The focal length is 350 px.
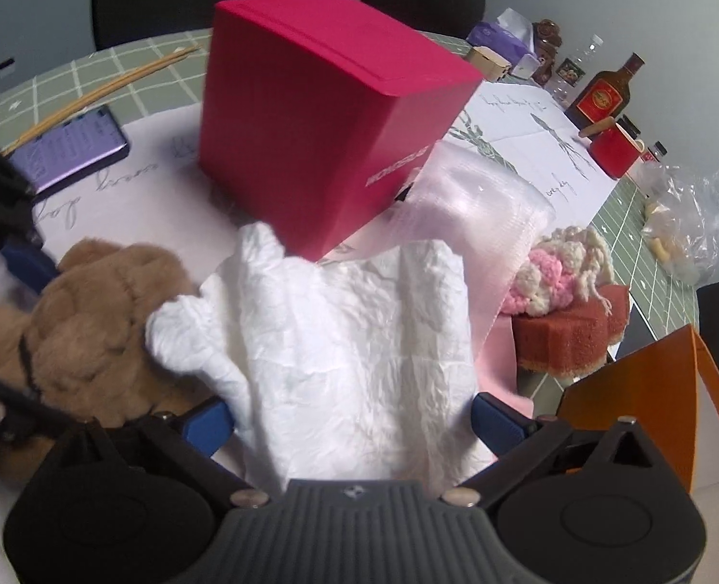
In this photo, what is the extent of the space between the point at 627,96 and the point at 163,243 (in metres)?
0.889

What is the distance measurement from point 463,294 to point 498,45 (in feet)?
2.552

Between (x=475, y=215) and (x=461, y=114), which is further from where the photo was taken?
(x=461, y=114)

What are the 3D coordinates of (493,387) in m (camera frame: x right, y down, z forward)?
(0.077, 0.054, 0.192)

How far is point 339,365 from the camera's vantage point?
0.427ft

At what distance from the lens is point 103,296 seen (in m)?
0.104

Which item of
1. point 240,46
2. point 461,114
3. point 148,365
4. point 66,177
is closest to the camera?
point 148,365

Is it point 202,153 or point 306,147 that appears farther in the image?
point 202,153

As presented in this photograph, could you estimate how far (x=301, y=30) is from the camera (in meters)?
0.131

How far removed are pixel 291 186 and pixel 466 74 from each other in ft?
0.384

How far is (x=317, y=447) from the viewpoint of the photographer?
0.117 metres

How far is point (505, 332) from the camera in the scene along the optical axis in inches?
7.85

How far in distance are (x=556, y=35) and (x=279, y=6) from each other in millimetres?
894

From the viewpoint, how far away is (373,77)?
124 millimetres

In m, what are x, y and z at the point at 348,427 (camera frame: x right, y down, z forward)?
(-0.004, 0.049, 0.126)

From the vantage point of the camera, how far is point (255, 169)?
0.609 feet

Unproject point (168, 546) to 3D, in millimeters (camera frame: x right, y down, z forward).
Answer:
(-29, 38, 39)

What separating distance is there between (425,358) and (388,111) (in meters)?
0.096

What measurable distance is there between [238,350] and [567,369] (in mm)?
167

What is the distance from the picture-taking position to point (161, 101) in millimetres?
237

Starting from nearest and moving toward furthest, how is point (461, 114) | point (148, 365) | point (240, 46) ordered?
1. point (148, 365)
2. point (240, 46)
3. point (461, 114)

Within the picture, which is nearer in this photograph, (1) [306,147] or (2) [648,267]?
(1) [306,147]

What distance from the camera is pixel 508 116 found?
1.556ft
